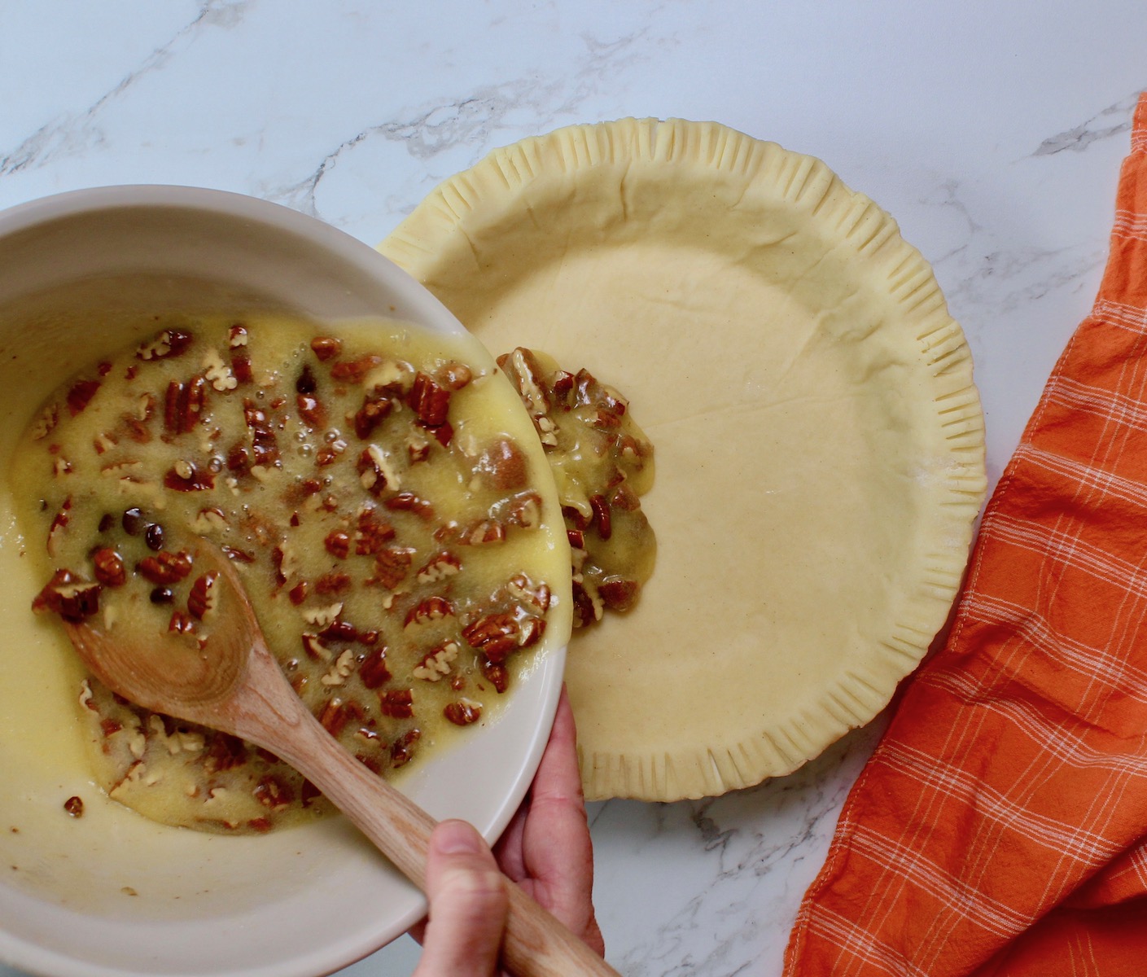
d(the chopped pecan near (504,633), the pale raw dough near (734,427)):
14.5 centimetres.
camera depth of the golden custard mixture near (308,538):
45.1 centimetres.
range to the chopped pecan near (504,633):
44.2 centimetres.
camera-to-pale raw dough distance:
54.1 centimetres.
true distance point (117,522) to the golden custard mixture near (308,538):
5.9 centimetres.
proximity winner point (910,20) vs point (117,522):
Point (117,522).
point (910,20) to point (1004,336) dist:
13.0 centimetres.
